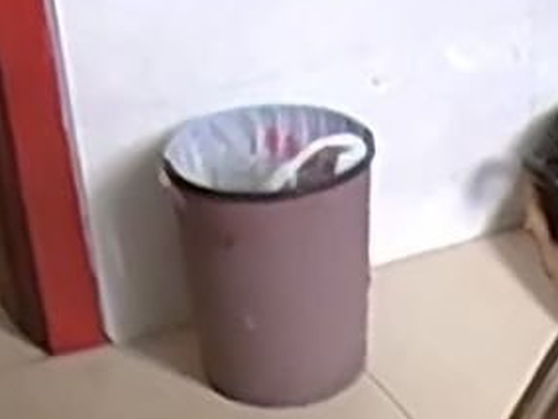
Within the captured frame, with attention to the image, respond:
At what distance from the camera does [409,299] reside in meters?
1.813

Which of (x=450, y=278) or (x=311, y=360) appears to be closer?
(x=311, y=360)

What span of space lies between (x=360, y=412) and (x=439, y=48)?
480 mm

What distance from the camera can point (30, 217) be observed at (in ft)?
5.400

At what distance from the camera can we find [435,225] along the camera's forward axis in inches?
71.52

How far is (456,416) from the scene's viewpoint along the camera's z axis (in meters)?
1.817

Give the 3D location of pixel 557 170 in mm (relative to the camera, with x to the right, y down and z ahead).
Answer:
(358, -50, 1777)

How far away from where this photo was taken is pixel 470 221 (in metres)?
1.846

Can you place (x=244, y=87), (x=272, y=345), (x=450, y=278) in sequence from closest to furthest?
(x=272, y=345) → (x=244, y=87) → (x=450, y=278)

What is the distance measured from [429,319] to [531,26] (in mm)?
412

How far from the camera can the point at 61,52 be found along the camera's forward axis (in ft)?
4.984

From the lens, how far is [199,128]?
1578mm

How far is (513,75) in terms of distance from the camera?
1845 millimetres

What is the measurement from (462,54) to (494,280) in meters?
0.310

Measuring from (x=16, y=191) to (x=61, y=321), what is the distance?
0.164 meters

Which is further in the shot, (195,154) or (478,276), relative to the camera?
(478,276)

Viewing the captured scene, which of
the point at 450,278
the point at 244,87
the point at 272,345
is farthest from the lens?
the point at 450,278

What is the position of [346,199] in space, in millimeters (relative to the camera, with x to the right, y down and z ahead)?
(74, -11, 1509)

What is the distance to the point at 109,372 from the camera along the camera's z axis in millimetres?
1668

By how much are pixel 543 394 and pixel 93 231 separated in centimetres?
114.4

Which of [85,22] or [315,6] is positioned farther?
[315,6]

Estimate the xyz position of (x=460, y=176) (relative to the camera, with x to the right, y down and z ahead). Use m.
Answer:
(0.241, -0.044, 1.827)

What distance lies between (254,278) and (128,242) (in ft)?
0.758
